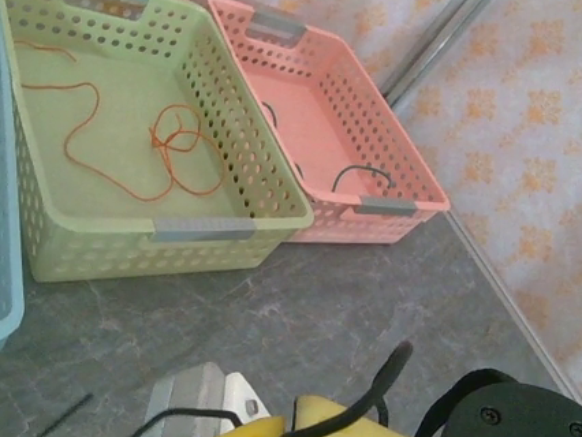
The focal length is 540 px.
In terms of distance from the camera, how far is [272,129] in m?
0.48

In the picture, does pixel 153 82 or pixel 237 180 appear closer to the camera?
pixel 237 180

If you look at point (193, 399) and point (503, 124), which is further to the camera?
point (503, 124)

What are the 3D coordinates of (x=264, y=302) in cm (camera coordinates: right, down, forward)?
(-2.3, 7.3, 46.6)

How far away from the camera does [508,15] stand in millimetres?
772

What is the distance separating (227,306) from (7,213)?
0.639 feet

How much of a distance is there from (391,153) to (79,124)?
0.34m

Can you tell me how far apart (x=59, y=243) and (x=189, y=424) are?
0.20 metres

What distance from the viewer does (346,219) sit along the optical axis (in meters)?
0.51

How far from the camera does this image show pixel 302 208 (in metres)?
0.44

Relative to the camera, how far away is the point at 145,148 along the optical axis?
1.641 ft

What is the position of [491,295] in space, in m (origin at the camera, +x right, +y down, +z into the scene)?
(0.249, 0.096, 0.669)

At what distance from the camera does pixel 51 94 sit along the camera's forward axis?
0.48 m

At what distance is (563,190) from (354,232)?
0.35 metres

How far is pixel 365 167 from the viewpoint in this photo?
65.0cm

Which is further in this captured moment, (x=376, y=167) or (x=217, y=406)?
(x=376, y=167)

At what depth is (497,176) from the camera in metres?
0.79

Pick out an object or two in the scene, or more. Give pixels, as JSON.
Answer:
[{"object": "orange cable", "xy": [164, 145]}, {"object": "black cable", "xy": [392, 374]}]
